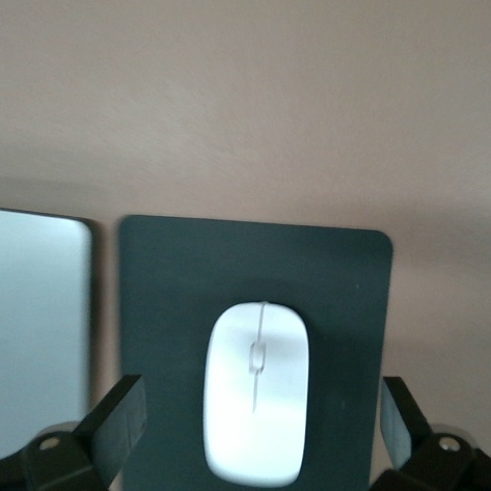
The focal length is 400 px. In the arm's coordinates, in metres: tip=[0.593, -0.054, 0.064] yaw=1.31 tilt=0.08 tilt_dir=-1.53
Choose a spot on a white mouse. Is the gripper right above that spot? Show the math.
White mouse: at (257, 358)
Going straight down, the gripper lands at: (276, 350)
Offset right in the image ≈ -0.009 m
Offset up in the image ≈ -0.004 m
Image right, in the arm's axes = (cos(yaw), sin(yaw)) = (cos(1.31), sin(1.31)) = (0.258, 0.966)
Image up, in the arm's axes = (-sin(yaw), cos(yaw)) = (-0.966, 0.258)
Move = offset right * image right + offset up * image up = -0.009 * (0.258, 0.966) + (-0.004) * (-0.966, 0.258) = (0.002, -0.010) m
New position = tip + move = (0.593, -0.054) + (0.002, -0.010) = (0.595, -0.064) m
Distance to move = sqrt(0.002^2 + (-0.010)^2) = 0.010 m
Lined up (within 0.02 m)? 0.010 < 0.02, so yes
